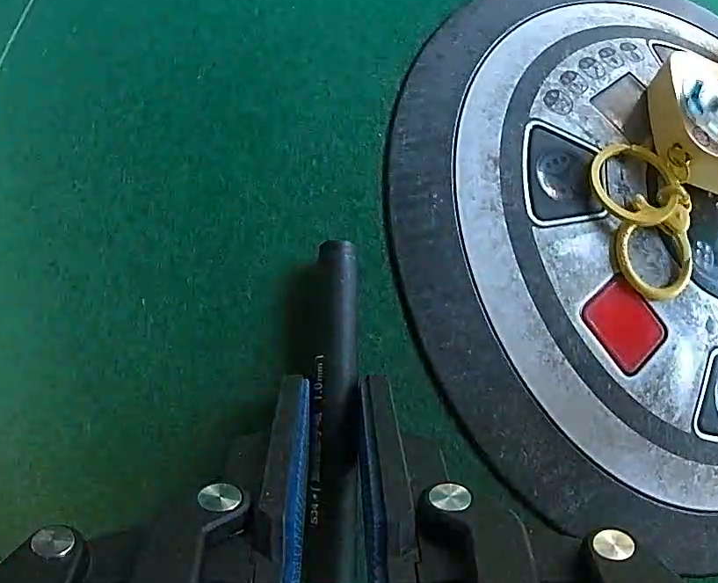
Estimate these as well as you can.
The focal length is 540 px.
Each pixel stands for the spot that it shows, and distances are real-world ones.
line length pixel (x=105, y=410) to pixel (x=65, y=571): 2.7in.
farther from viewpoint pixel (x=105, y=410) vs pixel (x=87, y=141): Pixel (x=87, y=141).
pixel (x=65, y=571) camera depth: 2.4in.
distance from pixel (x=206, y=368) to pixel (x=87, y=110): 3.7in.
